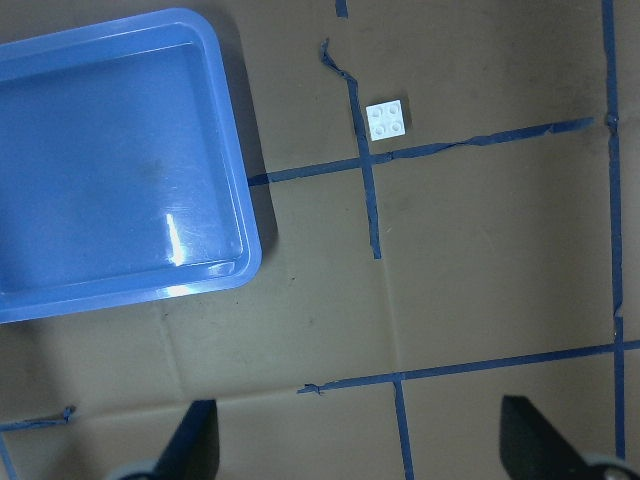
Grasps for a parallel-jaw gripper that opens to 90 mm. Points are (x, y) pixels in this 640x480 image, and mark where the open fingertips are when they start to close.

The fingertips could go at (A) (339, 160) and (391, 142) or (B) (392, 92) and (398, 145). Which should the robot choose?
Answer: B

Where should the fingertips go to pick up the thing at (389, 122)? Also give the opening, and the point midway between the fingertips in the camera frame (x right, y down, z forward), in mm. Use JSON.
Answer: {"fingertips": [[357, 127], [411, 114]], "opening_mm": 53, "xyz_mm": [59, -114, 444]}

